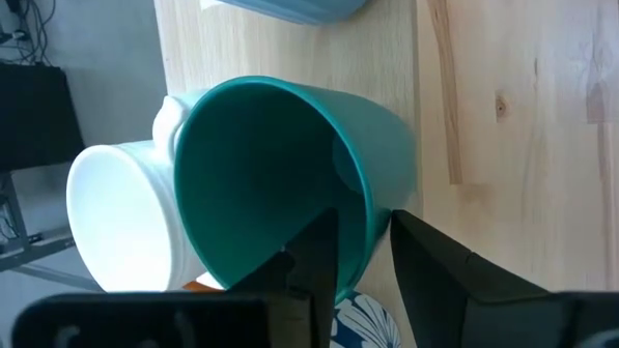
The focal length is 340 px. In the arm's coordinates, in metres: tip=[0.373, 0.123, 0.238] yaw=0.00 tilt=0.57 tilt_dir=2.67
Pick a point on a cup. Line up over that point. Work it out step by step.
Cup: pixel (291, 150)
Spot straight below the gripper: (470, 162)
Offset right in the image ≈ -0.054 m
Offset up in the image ≈ 0.021 m
Image right, in the arm's axes = (cos(yaw), sin(yaw)) = (cos(0.00), sin(0.00)) = (1.000, 0.000)
Image up, in the arm's axes = (-sin(yaw), cos(yaw)) = (0.000, 1.000)
Move = offset right × image right + offset up × image up = -0.054 × (1.000, 0.000) + 0.021 × (0.000, 1.000) = (-0.054, 0.021) m
Goal = tip + move = (0.373, 0.123) + (-0.054, 0.021) = (0.319, 0.144) m
Distance to move = √((-0.054)² + 0.021²) = 0.058 m
Lined up before moving (within 0.02 m)? 0.058 ≥ 0.02, so no
